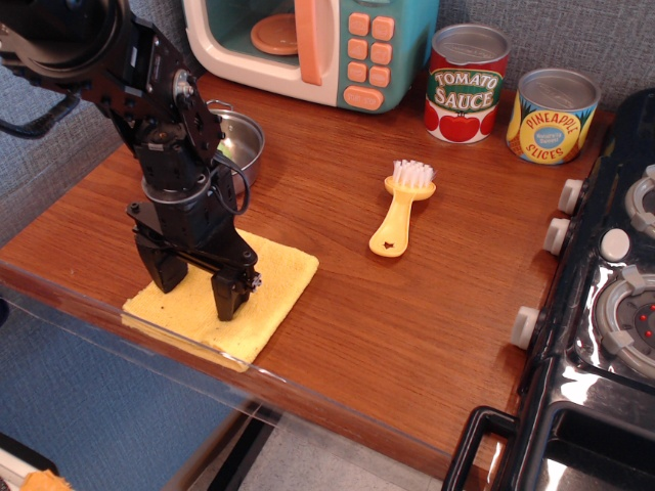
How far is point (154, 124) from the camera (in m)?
0.353
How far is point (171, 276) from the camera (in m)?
0.450
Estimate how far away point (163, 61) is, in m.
0.307
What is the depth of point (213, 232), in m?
0.402
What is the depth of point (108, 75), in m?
0.276
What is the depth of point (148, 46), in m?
0.296
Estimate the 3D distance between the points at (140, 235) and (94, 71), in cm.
17.3
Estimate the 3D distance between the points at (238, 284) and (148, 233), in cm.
7.5
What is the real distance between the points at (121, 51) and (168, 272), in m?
0.197
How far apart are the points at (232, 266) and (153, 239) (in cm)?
6.7
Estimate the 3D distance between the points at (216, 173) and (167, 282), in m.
0.106
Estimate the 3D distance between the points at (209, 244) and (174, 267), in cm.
6.7
